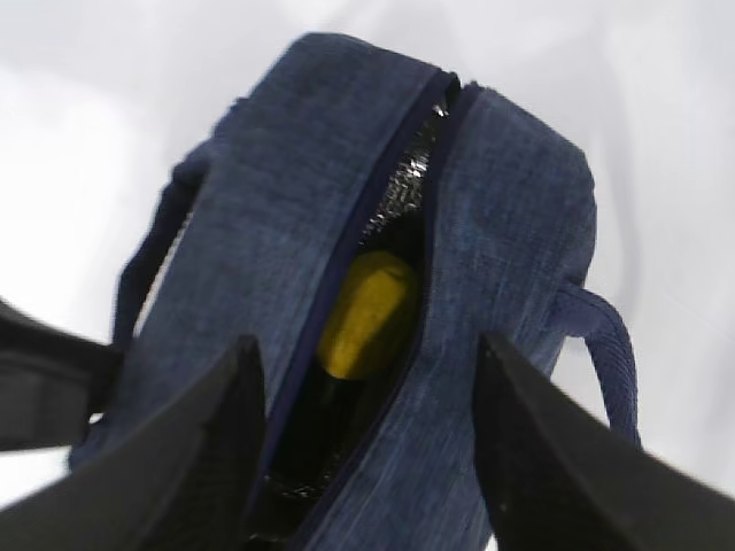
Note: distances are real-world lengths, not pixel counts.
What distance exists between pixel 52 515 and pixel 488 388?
0.073m

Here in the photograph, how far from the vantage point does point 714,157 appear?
0.342 m

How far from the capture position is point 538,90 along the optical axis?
1.204 feet

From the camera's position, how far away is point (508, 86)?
14.60 inches

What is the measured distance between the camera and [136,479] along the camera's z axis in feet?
0.233

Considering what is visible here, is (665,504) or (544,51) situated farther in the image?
(544,51)

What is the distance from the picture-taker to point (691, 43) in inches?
13.76

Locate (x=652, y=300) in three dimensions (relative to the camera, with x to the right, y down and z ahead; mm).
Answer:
(171, 27, 343)

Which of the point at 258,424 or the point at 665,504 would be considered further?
the point at 258,424

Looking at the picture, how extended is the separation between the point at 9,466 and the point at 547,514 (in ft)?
1.529

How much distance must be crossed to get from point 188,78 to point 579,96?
0.900ft

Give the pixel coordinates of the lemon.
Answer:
[368,313]

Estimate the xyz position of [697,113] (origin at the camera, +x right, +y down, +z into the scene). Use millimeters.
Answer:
(199, -86, 346)

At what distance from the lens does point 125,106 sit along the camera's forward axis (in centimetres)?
42.7

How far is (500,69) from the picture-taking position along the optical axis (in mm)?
373

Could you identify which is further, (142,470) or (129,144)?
(129,144)

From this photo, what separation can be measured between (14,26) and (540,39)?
40.4 centimetres

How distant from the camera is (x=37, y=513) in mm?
64
